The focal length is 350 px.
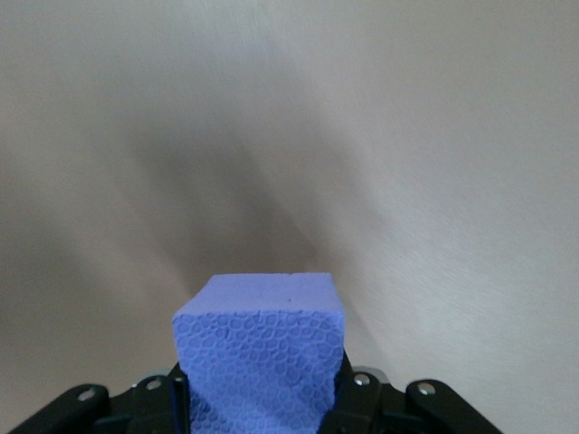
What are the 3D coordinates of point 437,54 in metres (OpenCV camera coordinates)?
(0.081, -0.091, 0.192)

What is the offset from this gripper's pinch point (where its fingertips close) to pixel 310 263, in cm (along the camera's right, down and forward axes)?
(2.2, -3.3, 4.5)

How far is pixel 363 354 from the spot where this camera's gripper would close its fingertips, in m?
0.074

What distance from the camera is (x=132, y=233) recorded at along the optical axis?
8.66 inches

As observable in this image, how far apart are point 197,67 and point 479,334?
0.228 metres

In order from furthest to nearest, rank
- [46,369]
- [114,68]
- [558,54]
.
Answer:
[46,369] > [114,68] > [558,54]

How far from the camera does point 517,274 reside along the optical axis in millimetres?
197

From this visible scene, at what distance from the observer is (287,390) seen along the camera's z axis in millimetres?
118

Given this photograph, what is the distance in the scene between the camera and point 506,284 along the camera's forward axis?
0.198 meters

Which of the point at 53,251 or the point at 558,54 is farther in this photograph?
the point at 53,251

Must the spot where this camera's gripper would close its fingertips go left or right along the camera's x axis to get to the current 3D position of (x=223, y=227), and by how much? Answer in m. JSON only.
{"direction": "left", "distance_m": 0.031}

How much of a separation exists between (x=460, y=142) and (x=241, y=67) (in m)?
0.132

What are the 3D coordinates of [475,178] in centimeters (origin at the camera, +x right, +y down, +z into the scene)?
(10.3, -2.2, 19.5)

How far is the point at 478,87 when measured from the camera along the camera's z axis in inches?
7.53

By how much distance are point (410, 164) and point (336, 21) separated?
3.58 inches

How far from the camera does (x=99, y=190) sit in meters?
0.220

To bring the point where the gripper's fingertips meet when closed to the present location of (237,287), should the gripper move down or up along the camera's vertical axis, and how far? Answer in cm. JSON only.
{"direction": "up", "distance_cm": 3.1}

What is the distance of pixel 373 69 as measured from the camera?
7.74 inches

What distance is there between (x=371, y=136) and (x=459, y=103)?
0.167 feet

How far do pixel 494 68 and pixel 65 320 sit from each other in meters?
0.303

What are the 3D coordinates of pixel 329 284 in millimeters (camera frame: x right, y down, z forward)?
(16, 28, 148)

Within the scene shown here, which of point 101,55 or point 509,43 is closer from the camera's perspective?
point 509,43

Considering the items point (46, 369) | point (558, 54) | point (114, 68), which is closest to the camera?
point (558, 54)

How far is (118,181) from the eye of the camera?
218 millimetres

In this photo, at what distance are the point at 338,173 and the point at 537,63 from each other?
0.121 m

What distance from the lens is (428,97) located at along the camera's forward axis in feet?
0.638

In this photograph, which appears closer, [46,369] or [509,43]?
[509,43]
